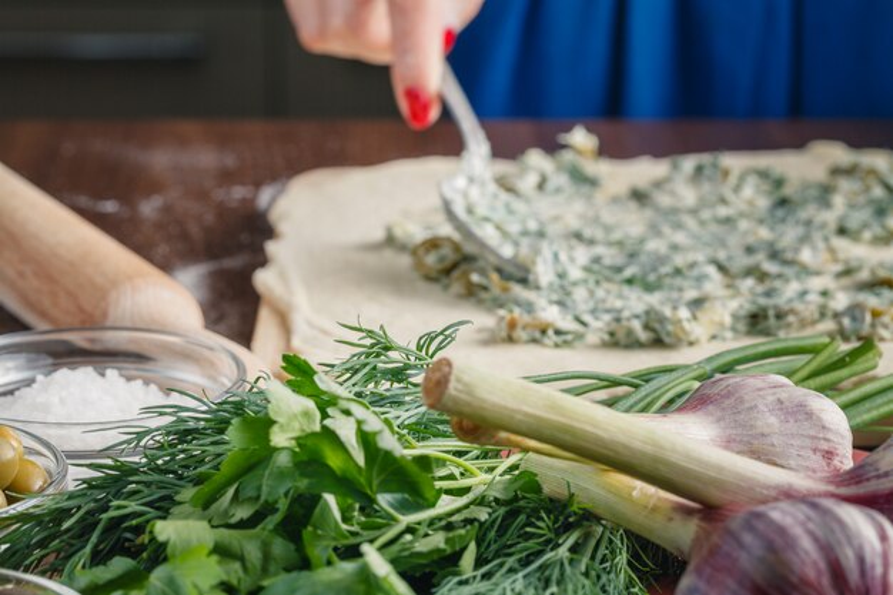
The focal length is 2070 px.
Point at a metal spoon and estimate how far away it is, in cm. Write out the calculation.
Position in the image: (484, 196)
Edge pixels: (444, 64), (515, 278)
Size in the image = √((515 - 444)² + (278 - 64)²) = 225 px
Real size ≈ 11.0 cm
Depth = focal length × real size / size in the image = 2070 × 11.0 / 225 = 101.2 cm
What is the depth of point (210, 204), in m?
1.094
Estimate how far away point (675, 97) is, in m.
1.369
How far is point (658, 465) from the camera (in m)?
0.621
